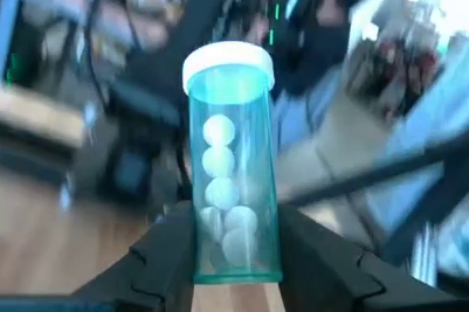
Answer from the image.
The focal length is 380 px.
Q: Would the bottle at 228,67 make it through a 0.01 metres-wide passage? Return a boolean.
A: false
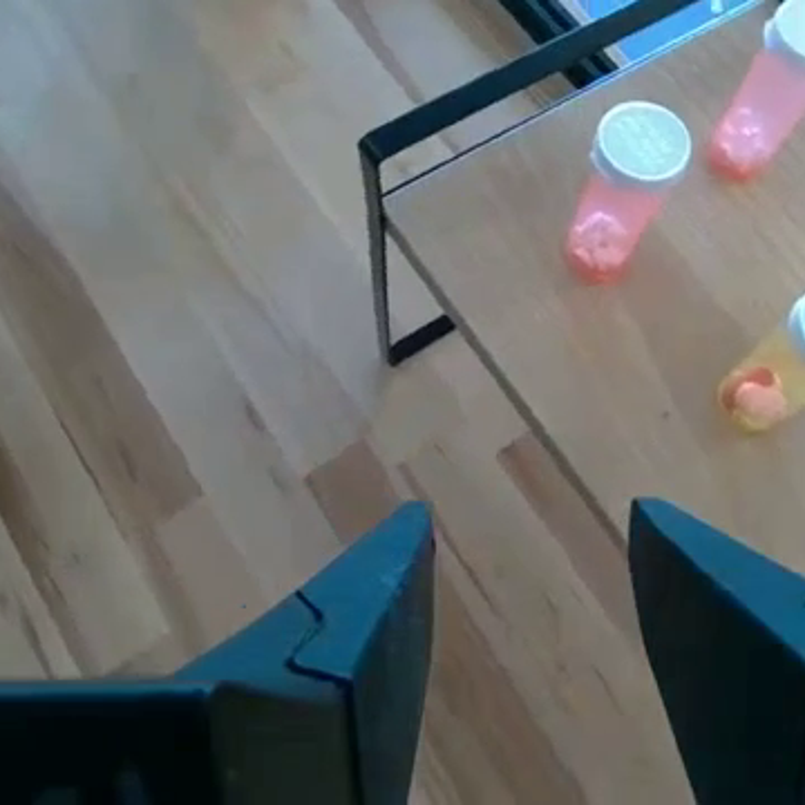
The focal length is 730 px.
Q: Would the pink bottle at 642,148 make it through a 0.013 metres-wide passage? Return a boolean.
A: false
